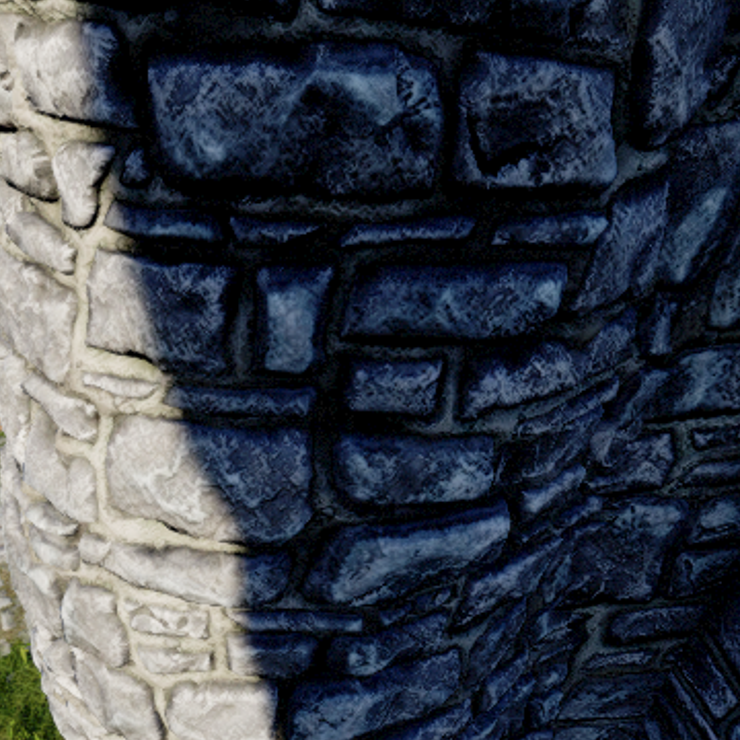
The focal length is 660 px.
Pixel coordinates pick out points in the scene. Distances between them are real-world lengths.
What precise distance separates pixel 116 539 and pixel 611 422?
6.59 ft

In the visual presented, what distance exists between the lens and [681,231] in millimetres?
2473

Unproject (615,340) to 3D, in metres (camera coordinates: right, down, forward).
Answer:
(0.84, -0.10, 2.48)

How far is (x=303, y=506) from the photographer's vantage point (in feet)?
7.45

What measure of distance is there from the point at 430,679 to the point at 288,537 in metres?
1.14

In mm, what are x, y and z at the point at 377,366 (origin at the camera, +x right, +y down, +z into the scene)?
(10, -4, 2053)

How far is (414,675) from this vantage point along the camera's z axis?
2.86 metres

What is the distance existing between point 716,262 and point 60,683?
331cm

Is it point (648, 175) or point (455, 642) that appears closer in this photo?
point (648, 175)

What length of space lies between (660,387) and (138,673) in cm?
244

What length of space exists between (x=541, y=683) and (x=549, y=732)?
0.49 m

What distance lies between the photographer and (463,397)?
7.17 feet

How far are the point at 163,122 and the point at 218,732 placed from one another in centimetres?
242

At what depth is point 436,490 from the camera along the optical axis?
2298mm

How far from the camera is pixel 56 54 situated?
161cm

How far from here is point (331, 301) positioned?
1963 millimetres

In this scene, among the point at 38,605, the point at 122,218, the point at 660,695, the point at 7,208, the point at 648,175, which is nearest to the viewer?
the point at 122,218

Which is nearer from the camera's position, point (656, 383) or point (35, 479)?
point (35, 479)

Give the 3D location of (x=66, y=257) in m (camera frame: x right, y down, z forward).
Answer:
(-0.92, -0.34, 1.89)

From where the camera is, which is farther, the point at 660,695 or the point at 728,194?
the point at 660,695

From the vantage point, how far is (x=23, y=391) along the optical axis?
7.28ft

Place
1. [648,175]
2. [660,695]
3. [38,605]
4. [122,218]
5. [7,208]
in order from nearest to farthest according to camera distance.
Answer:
1. [122,218]
2. [7,208]
3. [648,175]
4. [38,605]
5. [660,695]

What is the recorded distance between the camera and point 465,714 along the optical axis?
3.26m
